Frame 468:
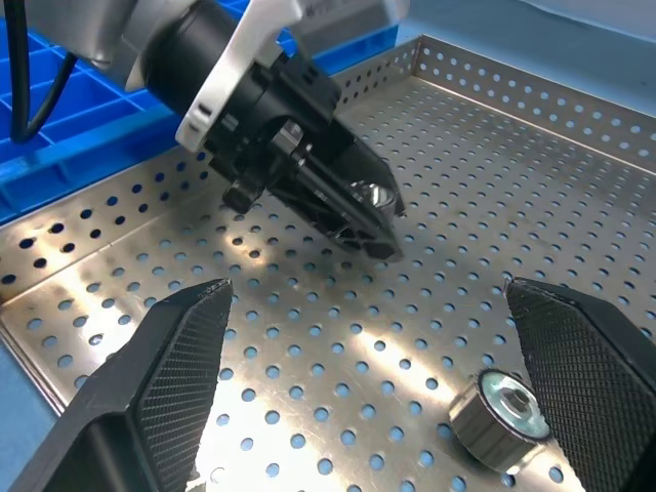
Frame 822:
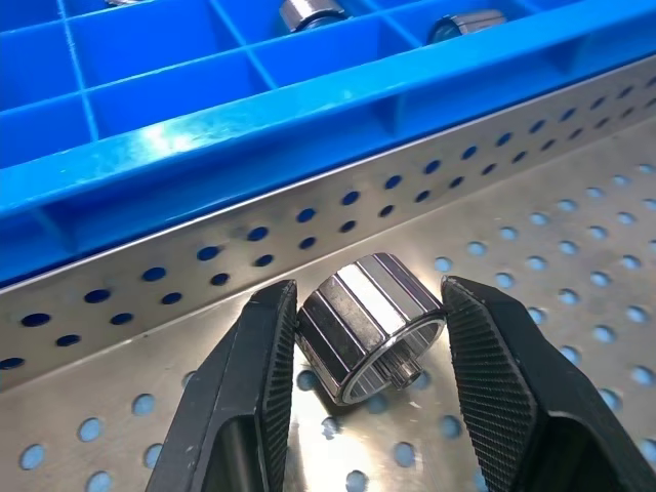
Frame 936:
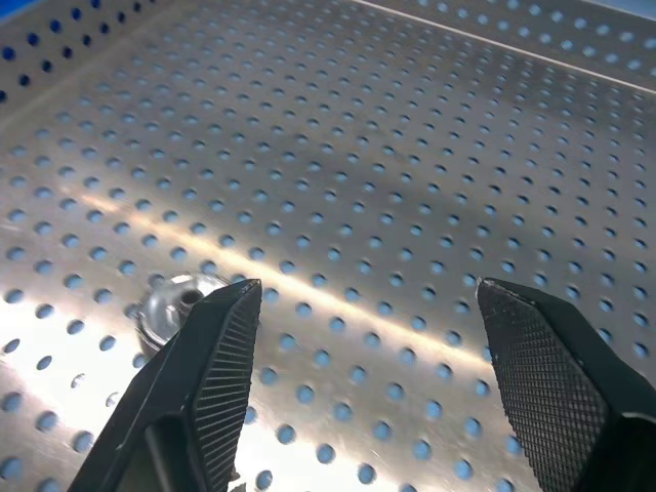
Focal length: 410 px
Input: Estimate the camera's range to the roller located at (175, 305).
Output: 0.205 metres
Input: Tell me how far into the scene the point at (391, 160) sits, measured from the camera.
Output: 0.287 metres
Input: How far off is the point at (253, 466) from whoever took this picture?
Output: 0.172 metres
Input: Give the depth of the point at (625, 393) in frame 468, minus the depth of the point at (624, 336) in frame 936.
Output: -0.161 metres
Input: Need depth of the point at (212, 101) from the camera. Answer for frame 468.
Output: 0.167 metres
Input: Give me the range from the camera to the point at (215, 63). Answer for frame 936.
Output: 0.330 metres
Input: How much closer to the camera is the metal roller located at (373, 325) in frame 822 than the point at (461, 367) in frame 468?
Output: 0.117 metres
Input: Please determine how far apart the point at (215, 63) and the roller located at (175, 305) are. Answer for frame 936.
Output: 0.220 metres
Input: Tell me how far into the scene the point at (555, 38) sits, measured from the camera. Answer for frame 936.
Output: 0.371 metres
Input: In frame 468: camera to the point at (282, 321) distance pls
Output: 0.213 metres
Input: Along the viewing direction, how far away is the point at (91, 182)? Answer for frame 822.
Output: 0.087 metres
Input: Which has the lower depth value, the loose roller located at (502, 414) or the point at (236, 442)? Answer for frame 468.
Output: The loose roller located at (502, 414)
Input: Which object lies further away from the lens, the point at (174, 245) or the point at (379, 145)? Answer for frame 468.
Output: The point at (379, 145)
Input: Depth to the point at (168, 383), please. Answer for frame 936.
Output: 0.063 metres
